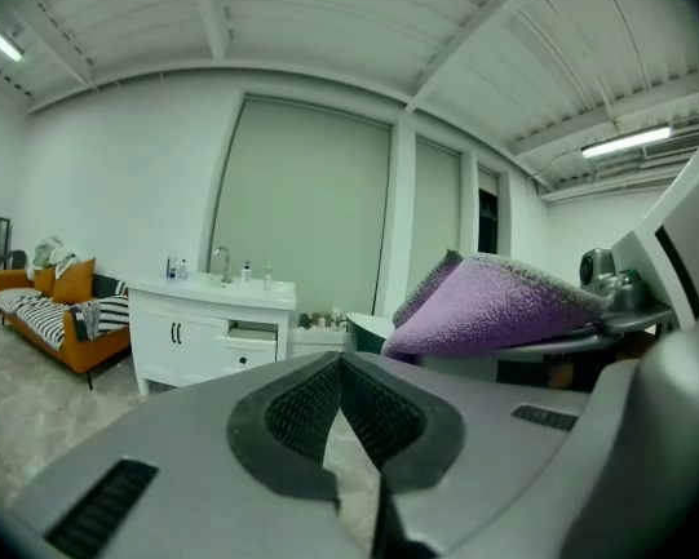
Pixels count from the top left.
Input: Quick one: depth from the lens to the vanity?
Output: 0.90 m
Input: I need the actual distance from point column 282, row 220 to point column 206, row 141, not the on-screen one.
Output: 0.93 m
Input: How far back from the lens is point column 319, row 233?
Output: 1.65 m
